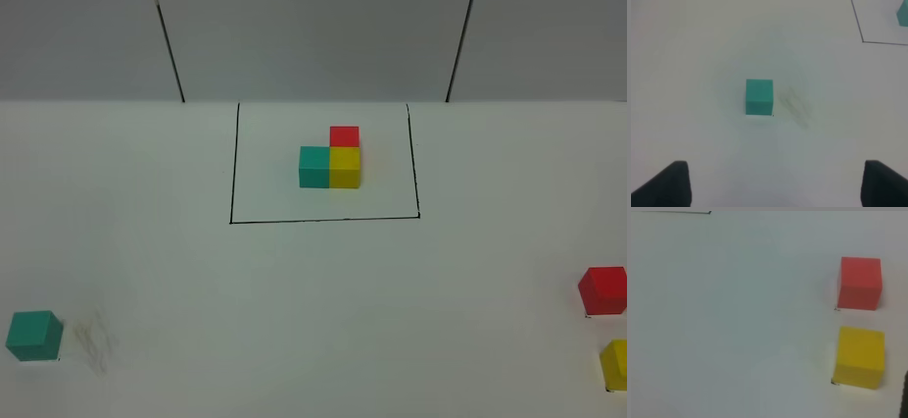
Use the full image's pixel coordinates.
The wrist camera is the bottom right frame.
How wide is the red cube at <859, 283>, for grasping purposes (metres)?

0.041m.

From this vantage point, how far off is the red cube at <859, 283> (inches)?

15.9in.

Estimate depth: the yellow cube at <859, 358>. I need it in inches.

13.9in.

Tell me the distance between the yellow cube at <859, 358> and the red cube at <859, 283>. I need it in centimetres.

8.6cm.

